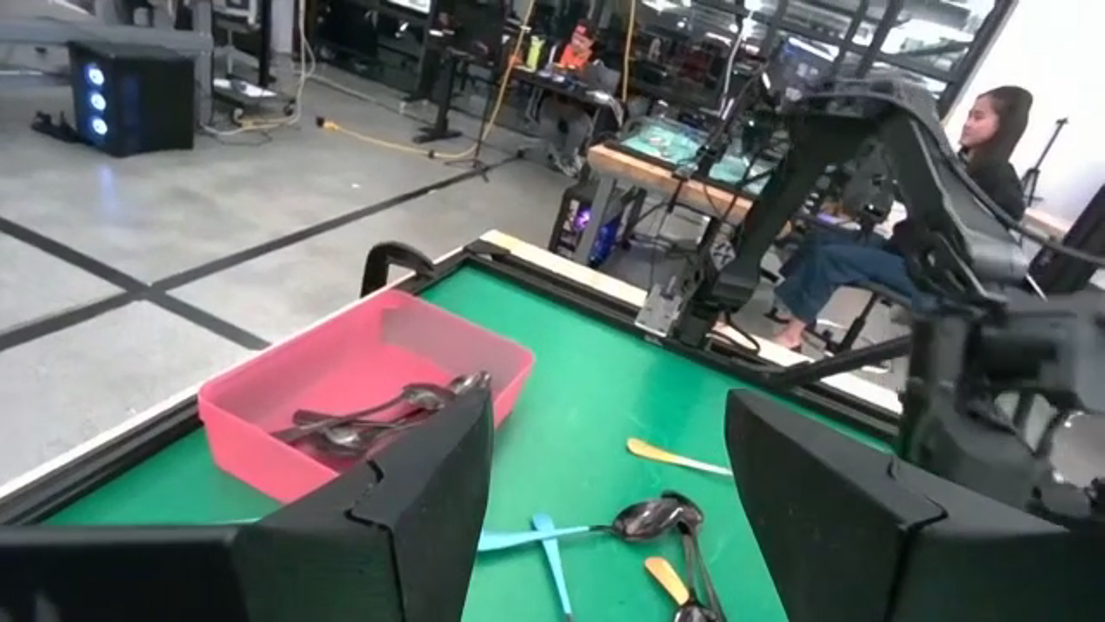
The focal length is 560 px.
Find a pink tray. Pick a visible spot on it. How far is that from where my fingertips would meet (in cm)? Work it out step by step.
Where the fingertips would meet: pixel (610, 414), depth ≈ 11.0 cm
Pink tray: pixel (397, 342), depth ≈ 61.0 cm
Forward = object depth - fingertip depth = 61.0 - 11.0 = 50.0 cm
Right of the fingertips ≈ -18.5 cm
Down from the fingertips ≈ 1.0 cm
Straight-line distance = sqrt(forward^2 + right^2 + down^2) = sqrt(50.0^2 + (-18.5)^2 + 1.0^2) = 53.3 cm
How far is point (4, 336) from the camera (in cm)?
150.4
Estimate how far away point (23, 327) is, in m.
1.546
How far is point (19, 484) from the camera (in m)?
0.356
